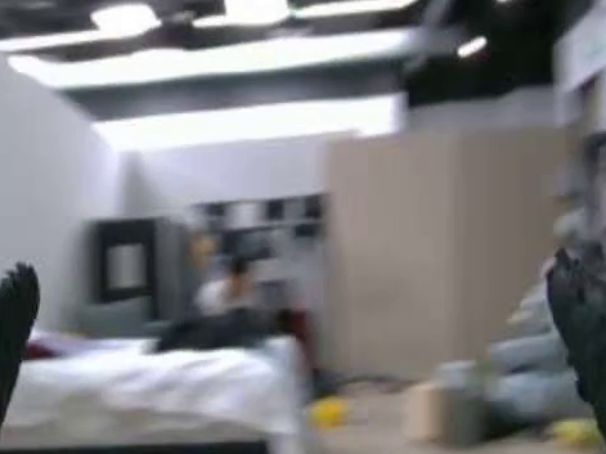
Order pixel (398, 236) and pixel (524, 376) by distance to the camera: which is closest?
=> pixel (524, 376)
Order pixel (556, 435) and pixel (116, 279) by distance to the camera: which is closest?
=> pixel (556, 435)
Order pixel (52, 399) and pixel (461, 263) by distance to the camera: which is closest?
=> pixel (52, 399)
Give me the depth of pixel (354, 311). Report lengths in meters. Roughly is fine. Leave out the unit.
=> 6.3
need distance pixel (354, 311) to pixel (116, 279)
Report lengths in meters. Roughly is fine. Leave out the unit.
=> 2.3
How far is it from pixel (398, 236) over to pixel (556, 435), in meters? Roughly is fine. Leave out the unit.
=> 2.9
